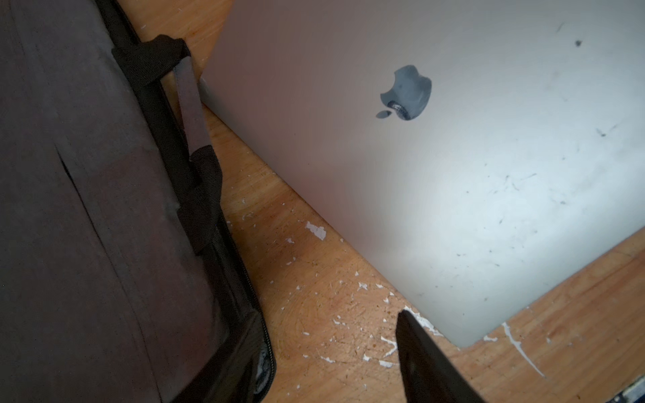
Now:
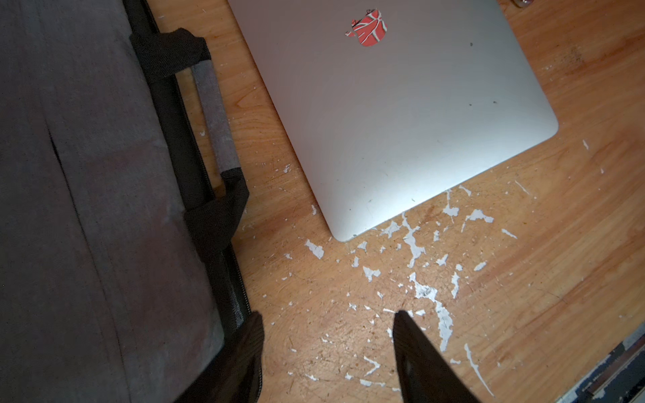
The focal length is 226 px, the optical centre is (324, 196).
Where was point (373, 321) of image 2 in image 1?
[387, 300]
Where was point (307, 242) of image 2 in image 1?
[308, 224]
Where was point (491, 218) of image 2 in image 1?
hidden
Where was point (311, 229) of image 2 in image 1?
[309, 210]
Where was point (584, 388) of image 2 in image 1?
out of view
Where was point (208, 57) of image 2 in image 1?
[187, 54]
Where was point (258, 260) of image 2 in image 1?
[261, 248]
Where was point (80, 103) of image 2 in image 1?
[79, 123]
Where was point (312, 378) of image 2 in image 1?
[328, 360]
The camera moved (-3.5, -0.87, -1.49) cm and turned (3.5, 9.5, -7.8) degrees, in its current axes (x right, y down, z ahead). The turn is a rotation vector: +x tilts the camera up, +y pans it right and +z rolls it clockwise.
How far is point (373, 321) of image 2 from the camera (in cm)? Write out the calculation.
In image 1: (387, 300)
Lens distortion: small, but non-square pixels can throw off triangulation
Estimated depth ~ 20.5 cm
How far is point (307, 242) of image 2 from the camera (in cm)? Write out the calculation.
In image 1: (308, 224)
Lens distortion: small
Without the rotation = (308, 224) rotated by (-3.5, -9.5, 7.8) degrees = (264, 234)
Shift in x = 264 - 307 = -43 px
Pixels from centre = 264 - 324 = -60 px
Depth = (focal length * move right - pixels from centre * move ahead) / shift = (226 * (-3.5) - (-60) * (-1.49)) / (-43) = (-791 - 89.4) / (-43) = -880.4 / (-43) = 20.5 cm
